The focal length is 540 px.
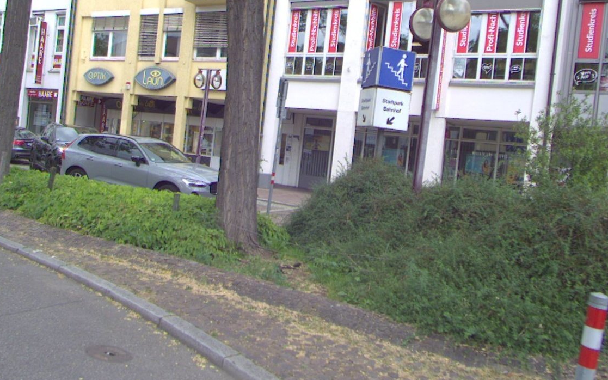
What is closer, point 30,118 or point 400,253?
point 400,253

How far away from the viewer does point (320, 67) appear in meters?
23.5

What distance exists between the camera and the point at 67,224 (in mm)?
7050

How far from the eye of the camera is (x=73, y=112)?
25.8 metres

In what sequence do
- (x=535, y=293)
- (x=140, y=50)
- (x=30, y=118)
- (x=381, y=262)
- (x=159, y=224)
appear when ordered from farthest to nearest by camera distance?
1. (x=30, y=118)
2. (x=140, y=50)
3. (x=159, y=224)
4. (x=381, y=262)
5. (x=535, y=293)

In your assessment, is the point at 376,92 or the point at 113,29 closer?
the point at 376,92

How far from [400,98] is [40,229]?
21.5 ft

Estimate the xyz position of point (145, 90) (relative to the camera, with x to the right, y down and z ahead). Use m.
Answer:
(-7.07, -4.26, 23.46)

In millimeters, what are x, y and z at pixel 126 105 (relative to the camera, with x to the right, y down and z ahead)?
(-8071, -3674, 23859)

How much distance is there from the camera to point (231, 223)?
7264 mm

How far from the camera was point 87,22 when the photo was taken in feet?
82.9

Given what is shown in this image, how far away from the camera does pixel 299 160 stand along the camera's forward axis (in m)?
22.7

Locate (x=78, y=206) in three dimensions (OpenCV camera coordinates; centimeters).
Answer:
(-318, 22, 744)

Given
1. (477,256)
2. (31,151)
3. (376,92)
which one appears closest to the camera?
(477,256)

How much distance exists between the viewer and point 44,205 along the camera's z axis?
752cm

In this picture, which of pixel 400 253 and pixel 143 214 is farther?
pixel 143 214

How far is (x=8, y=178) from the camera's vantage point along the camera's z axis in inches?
383

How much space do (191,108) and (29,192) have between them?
1395cm

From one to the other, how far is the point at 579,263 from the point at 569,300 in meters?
0.37

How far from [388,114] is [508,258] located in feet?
17.4

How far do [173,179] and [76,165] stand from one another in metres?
3.02

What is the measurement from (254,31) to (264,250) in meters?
2.88

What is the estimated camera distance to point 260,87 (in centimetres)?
730
